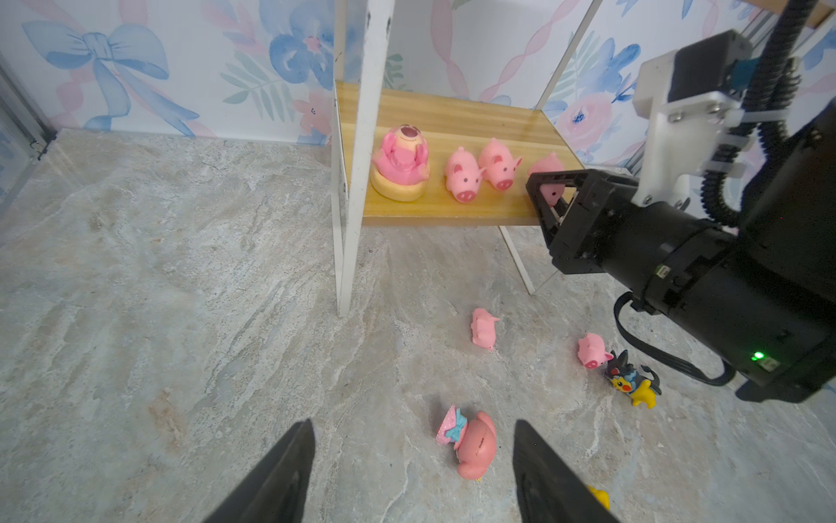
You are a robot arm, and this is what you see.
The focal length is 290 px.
Operator: Does the pig seen at [497, 162] surpass 2.1 centimeters in width?
Robot: Yep
Operator: How far into the scene is the pig seen at [497, 162], counting from the camera?
Robot: Approximately 27.8 centimeters
Operator: how far away is the pig seen at [497, 162] from the toy seen at [399, 177]
Robot: Approximately 10.6 centimeters
